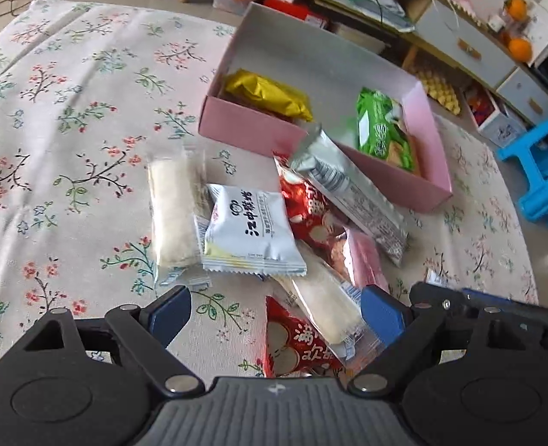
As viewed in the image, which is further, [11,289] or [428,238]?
[428,238]

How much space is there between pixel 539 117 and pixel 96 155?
1.641 m

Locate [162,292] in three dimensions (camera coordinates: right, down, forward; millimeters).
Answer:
(-71, 44, 192)

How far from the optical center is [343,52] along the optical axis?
1.168 ft

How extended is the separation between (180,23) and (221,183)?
230 millimetres

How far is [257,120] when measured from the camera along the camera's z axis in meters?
0.234

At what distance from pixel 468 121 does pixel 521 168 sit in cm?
38.1

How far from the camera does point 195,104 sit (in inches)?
10.63

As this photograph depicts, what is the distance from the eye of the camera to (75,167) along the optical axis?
0.205 meters

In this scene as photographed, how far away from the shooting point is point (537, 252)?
98.6 centimetres

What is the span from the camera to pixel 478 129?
1.168 meters

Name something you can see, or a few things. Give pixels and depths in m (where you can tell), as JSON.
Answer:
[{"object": "long clear-wrapped white rice cracker", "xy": [173, 211]}, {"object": "yellow packet", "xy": [267, 95], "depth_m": 0.256}, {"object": "long silver bar wrapper", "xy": [351, 194], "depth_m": 0.228}]

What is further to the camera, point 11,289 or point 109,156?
point 109,156

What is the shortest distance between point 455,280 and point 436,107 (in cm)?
106.7

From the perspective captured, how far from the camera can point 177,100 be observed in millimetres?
265

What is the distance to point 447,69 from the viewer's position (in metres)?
1.217

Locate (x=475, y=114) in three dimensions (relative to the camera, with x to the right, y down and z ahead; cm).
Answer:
(92.4, -49.3, 119.8)

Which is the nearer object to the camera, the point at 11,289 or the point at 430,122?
the point at 11,289
